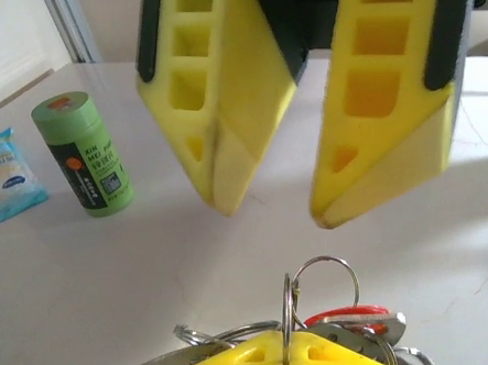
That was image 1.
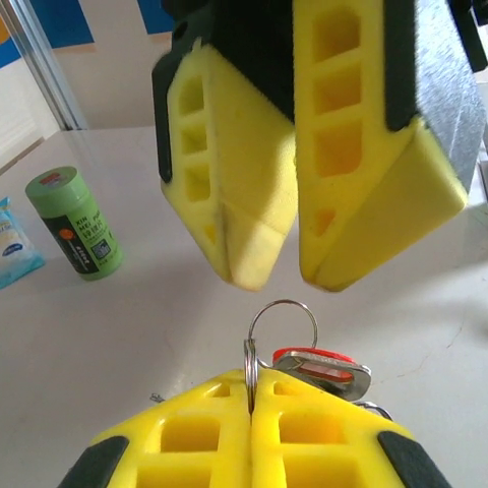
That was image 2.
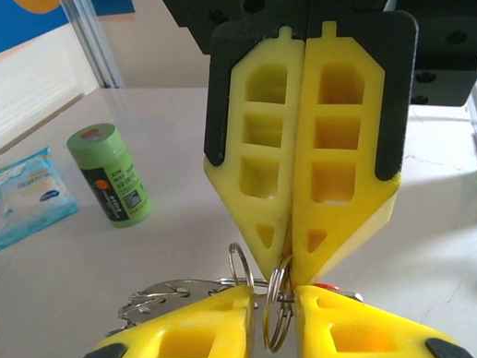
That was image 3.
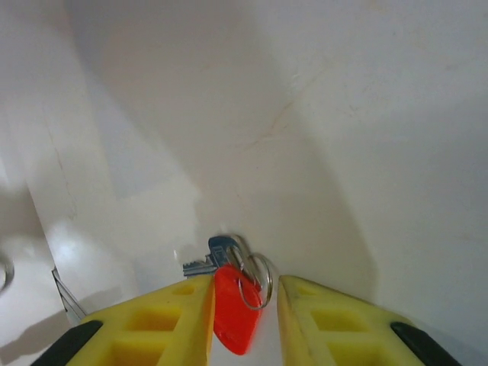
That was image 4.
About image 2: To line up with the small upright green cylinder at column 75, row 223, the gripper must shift left.
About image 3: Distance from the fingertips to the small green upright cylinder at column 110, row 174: 12.4in.
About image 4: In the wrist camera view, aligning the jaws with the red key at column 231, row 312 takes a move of 0.2in left and 0.7in down.
